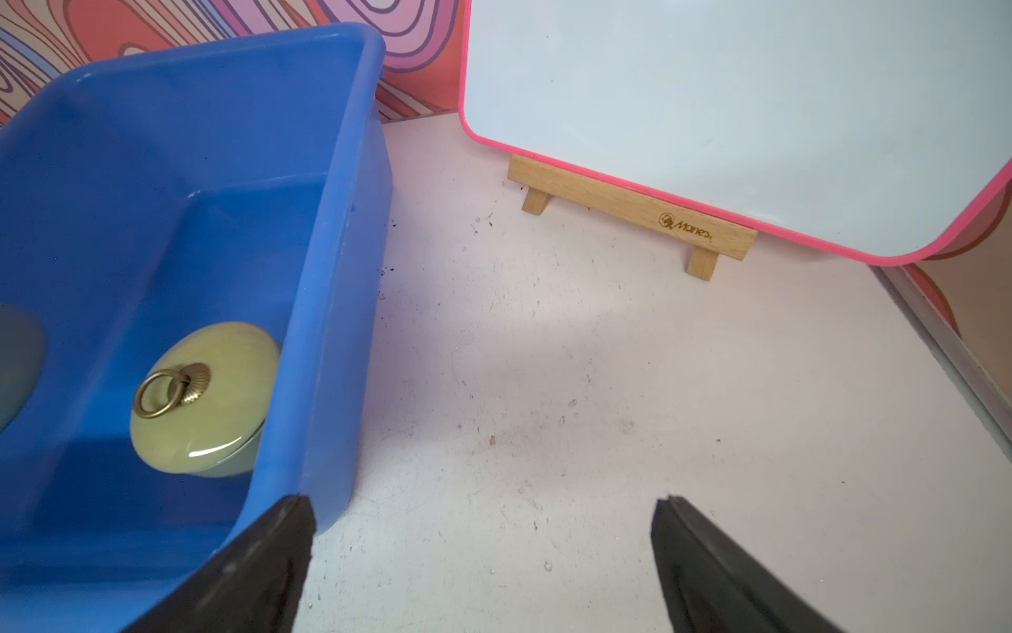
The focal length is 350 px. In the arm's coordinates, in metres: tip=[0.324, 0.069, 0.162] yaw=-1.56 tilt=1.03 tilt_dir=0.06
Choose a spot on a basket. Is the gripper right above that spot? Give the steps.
Basket: pixel (340, 246)
Where the gripper would land: (513, 539)
Gap right in the image ≈ -0.087 m
Gap up in the image ≈ 0.125 m
Image right, in the arm's axes = (cos(yaw), sin(yaw)) = (cos(-1.56), sin(-1.56)) = (0.011, -1.000)
Image up, in the arm's axes = (-sin(yaw), cos(yaw)) = (1.000, 0.011)
Move = gap right × image right + gap up × image up = -0.087 × (0.011, -1.000) + 0.125 × (1.000, 0.011) = (0.124, 0.088) m
Goal = tip + move = (0.324, 0.069) + (0.124, 0.088) = (0.448, 0.157) m
Length of the move = √(0.124² + 0.088²) = 0.152 m
Lined up (within 0.02 m)? 0.152 ≥ 0.02, so no
